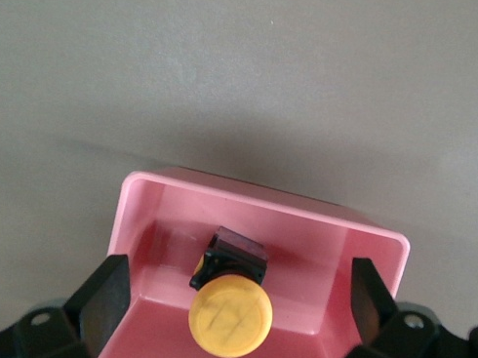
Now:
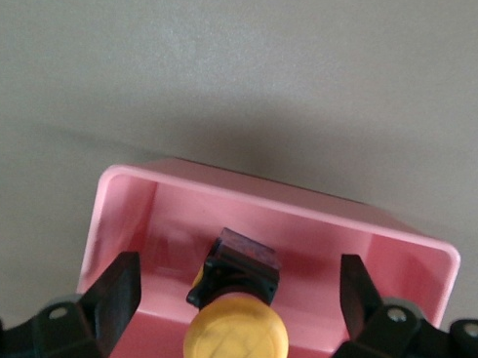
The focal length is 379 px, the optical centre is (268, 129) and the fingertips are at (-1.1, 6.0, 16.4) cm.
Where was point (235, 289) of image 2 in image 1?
[230, 272]
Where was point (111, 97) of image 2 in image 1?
[125, 115]
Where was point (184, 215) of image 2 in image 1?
[186, 214]
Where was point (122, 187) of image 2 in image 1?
[139, 190]
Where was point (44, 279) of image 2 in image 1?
[65, 272]
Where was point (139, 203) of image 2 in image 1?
[150, 204]
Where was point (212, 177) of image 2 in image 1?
[210, 182]
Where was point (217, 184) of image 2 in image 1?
[215, 187]
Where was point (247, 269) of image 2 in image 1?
[240, 259]
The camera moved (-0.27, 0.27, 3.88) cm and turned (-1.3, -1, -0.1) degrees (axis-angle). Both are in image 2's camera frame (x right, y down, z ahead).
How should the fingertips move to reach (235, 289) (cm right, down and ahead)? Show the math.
Same point in image 1: (230, 272)
Lens distortion: small
With the camera's turn undone = (230, 272) rotated by (1.3, 1, 0.1) degrees = (237, 262)
Parallax in y = 262 - 289 = -27 px
Pixels from centre = 262 - 129 = 133 px
Depth = (focal length * move down - pixels from centre * move ahead) / parallax = (379 * 0.27 - 133 * 3.88) / (-27) = (102.33 - 516.04) / (-27) = -413.71 / (-27) = 15.3 cm
Right of the camera = (x - centre x) * depth / focal length = (235 - 268) * 15.3 / 379 = -1.3 cm
Down from the camera = (y - centre y) * depth / focal length = (289 - 129) * 15.3 / 379 = 6.5 cm
Offset = (right, down, depth) - fingertips = (-1.3, 6.5, 15.3) - (-1.1, 6.0, 16.4) = (-0.2, 0.5, -1.1) cm
Between the fingers? yes
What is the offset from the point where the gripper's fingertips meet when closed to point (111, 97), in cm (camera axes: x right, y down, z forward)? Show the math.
Same point in image 1: (125, 115)
Lens distortion: small
With the camera's turn undone = (125, 115) rotated by (1.3, 1, 0.1) degrees = (132, 106)
Parallax in x = 132 - 111 = 21 px
Pixels from centre = 132 - 268 = -136 px
Depth = (focal length * move right - pixels from centre * move ahead) / parallax = (379 * (-0.27) - (-136) * 3.88) / 21 = (-102.33 - (-527.68)) / 21 = 425.35 / 21 = 20.3 cm
Right of the camera = (x - centre x) * depth / focal length = (111 - 268) * 20.3 / 379 = -8.4 cm
Down from the camera = (y - centre y) * depth / focal length = (97 - 129) * 20.3 / 379 = -1.7 cm
Offset = (right, down, depth) - fingertips = (-8.4, -1.7, 20.3) - (-1.1, 6.0, 16.4) = (-7.3, -7.7, 3.9) cm
Between the fingers? no
